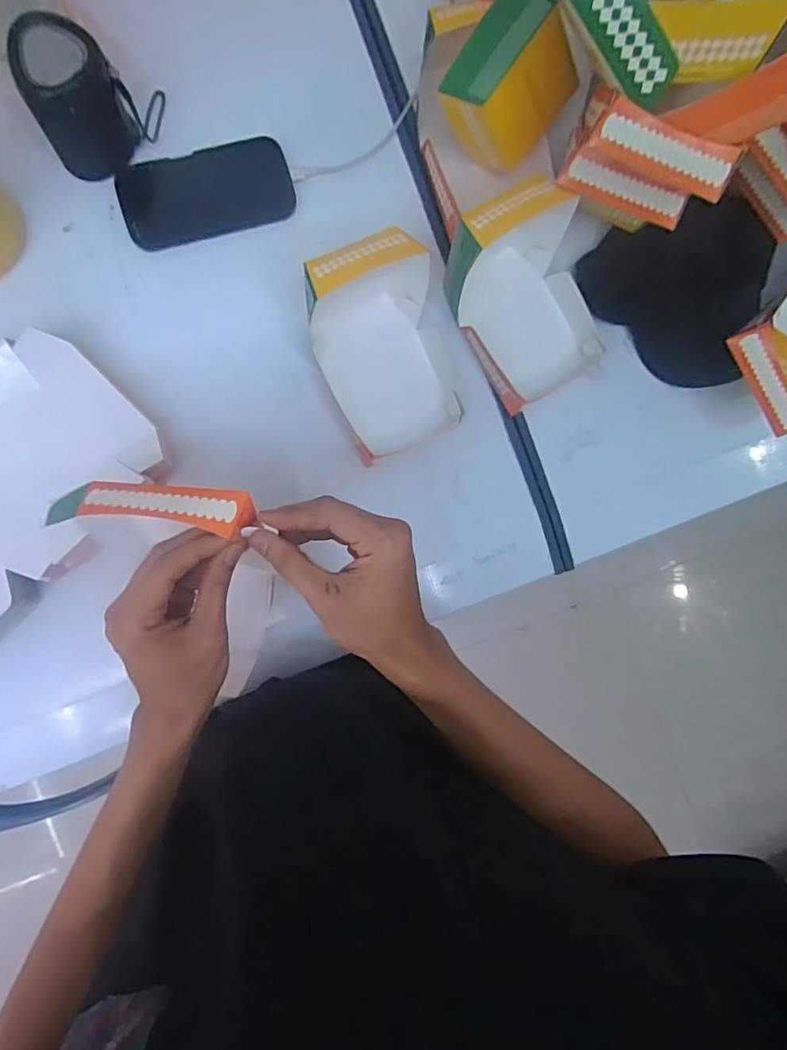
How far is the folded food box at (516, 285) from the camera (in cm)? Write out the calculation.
Edge pixels: (503, 194), (536, 401)
Actual size ≈ 20.2 cm
Apparent size = √((536 − 503)² + (401 − 194)²) = 210 px
Focal length ≈ 540 px
Depth = focal length × actual size / apparent size = 540 × 20.2 / 210 = 51.9 cm
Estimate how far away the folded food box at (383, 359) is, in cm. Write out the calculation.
Edge pixels: (359, 240), (403, 451)
Actual size ≈ 20.3 cm
Apparent size = √((403 − 359)² + (451 − 240)²) = 216 px
Depth = focal length × actual size / apparent size = 540 × 20.3 / 216 = 50.8 cm
